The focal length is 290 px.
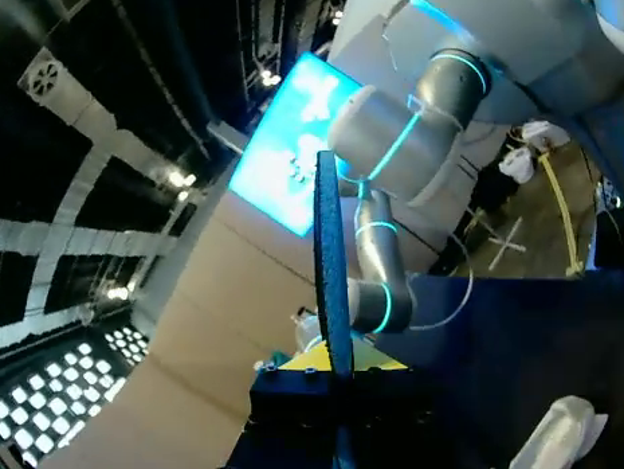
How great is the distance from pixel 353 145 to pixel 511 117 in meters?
0.376

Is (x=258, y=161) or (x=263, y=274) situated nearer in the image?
(x=258, y=161)

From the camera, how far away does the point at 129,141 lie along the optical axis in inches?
158.96

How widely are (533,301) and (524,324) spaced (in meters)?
0.057

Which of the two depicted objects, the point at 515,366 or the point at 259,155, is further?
the point at 259,155

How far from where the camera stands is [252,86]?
20.032 ft

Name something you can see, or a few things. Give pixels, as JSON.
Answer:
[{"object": "insole", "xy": [333, 264]}, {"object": "shoe", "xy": [548, 456]}]

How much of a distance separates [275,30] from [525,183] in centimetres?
599.7

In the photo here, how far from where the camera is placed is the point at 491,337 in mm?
531

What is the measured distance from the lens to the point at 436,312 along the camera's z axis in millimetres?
810

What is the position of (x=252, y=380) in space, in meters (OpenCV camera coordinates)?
(-0.593, 1.377, 2.405)

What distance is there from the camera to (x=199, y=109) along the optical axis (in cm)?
530.2

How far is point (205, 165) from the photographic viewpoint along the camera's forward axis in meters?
6.414

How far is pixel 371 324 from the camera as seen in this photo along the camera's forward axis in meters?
0.493

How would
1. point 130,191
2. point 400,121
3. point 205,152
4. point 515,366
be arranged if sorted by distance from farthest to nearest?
point 205,152, point 130,191, point 515,366, point 400,121

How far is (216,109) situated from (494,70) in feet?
21.103

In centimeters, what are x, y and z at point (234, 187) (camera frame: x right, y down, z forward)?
(-53.7, -31.7, 187.8)

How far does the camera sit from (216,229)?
2.270 metres
